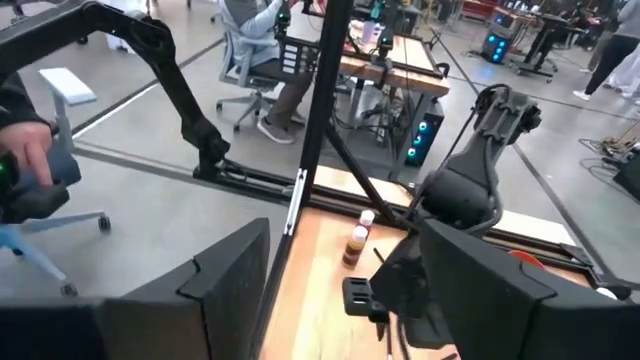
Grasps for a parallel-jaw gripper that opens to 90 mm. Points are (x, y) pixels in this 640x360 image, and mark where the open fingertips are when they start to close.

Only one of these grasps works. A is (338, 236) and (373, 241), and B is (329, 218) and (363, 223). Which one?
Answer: A

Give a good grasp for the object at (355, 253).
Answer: [[339, 235], [373, 249]]

